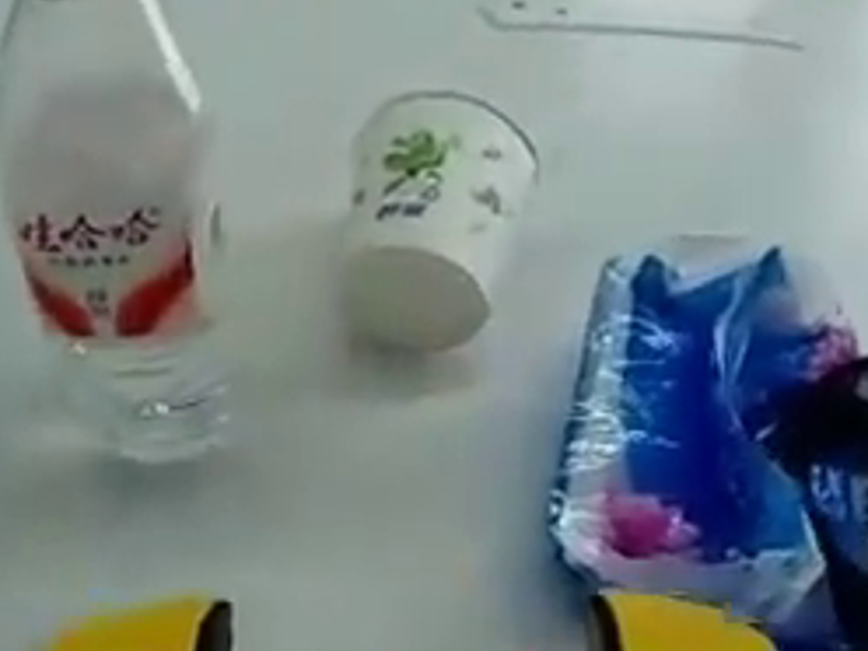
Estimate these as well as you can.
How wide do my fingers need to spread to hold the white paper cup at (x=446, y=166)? 5.7 cm.
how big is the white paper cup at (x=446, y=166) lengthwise 10.0 cm.
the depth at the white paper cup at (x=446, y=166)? 25.6 cm.
